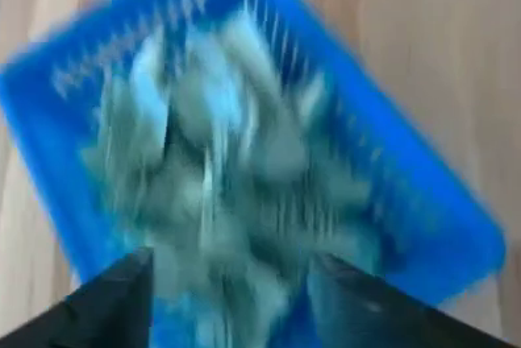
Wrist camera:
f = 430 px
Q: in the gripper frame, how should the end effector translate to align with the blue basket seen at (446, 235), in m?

Lining up the fingers on the blue basket means moving them 0.065 m right and 0.001 m up.

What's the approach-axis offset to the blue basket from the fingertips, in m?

Looking down the gripper's axis, the fingertips are behind the blue basket by 0.022 m.

